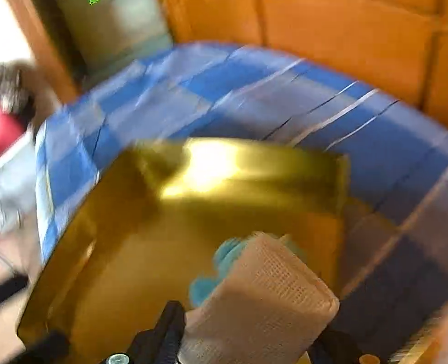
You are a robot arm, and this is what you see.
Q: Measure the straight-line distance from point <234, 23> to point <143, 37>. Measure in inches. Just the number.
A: 123.3
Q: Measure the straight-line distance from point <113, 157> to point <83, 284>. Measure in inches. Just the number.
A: 8.7
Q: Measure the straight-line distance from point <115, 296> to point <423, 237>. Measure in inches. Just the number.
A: 12.7
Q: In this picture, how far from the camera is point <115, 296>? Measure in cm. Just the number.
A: 26.5
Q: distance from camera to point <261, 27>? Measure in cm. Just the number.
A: 58.9
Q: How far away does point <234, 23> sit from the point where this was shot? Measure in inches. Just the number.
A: 26.2
